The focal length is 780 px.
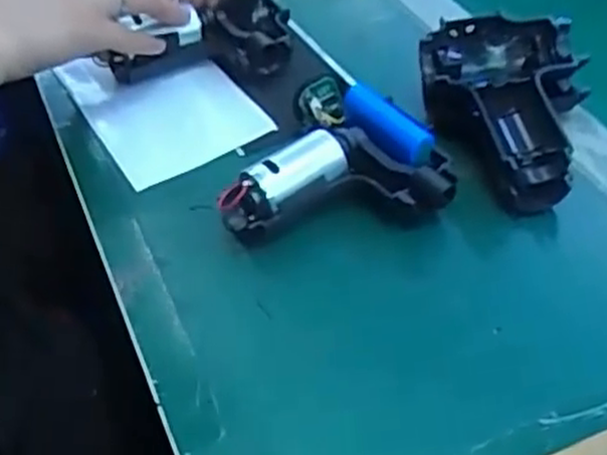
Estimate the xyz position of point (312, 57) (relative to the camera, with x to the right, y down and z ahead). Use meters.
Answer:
(0.006, -0.128, 0.592)

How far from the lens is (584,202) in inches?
18.75

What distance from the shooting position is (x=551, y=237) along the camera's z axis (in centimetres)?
48.5

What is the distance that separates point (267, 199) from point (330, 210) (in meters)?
0.042

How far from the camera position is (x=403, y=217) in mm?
475

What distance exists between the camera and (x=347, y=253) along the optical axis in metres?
0.465

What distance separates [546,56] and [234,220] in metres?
0.251

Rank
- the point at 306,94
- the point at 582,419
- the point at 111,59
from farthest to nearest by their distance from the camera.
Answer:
the point at 111,59 → the point at 306,94 → the point at 582,419

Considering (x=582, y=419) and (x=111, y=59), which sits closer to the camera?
(x=582, y=419)

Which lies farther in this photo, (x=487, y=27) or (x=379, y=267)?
(x=487, y=27)

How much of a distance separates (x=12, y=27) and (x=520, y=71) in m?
0.330

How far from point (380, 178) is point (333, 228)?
42 millimetres

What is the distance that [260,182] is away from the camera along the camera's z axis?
0.460 meters

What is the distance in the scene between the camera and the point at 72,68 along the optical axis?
60.1cm

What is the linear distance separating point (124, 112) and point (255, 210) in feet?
0.584

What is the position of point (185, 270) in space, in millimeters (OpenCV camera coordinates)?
(-70, 26, 461)

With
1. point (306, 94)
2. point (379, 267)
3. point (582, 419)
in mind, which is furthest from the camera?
point (306, 94)

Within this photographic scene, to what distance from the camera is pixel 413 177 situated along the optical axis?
1.541 feet

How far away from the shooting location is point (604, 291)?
440 millimetres

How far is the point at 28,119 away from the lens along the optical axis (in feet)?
1.887

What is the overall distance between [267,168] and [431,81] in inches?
5.57

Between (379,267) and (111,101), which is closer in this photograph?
(379,267)

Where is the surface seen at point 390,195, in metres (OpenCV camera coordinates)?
(0.052, -0.019, 0.470)
